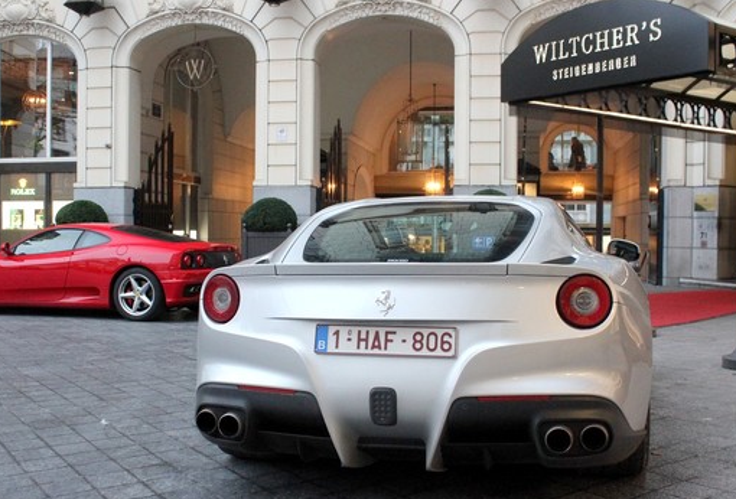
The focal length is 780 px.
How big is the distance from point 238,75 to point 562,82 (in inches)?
584

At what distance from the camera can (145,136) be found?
62.9 ft

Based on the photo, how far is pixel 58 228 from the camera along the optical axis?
10.6 metres

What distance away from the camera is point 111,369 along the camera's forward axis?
266 inches

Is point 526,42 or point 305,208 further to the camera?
point 305,208

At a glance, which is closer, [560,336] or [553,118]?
[560,336]

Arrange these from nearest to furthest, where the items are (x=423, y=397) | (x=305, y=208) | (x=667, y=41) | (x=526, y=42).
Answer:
(x=423, y=397) → (x=667, y=41) → (x=526, y=42) → (x=305, y=208)

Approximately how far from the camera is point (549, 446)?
305cm

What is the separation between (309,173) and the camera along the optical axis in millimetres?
17211

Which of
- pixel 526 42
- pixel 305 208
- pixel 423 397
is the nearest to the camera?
pixel 423 397

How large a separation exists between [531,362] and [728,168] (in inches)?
568

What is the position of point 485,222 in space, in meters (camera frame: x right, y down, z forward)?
(0.59, -0.13, 3.96)

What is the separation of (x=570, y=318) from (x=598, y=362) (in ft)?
0.68

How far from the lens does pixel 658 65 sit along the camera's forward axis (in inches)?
368

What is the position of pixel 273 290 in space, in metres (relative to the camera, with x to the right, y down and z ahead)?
(-0.42, 0.18, 3.47)

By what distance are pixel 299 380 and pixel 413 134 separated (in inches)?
1094

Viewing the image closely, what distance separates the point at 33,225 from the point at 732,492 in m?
18.3

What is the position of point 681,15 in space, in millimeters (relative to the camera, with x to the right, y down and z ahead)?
(3599, -2692, 9139)

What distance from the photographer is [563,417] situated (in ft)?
10.00

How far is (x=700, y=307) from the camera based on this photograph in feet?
39.0

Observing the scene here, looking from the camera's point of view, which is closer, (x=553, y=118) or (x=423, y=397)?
(x=423, y=397)

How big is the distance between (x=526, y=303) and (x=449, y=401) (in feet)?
1.66

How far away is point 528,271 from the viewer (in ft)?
10.6
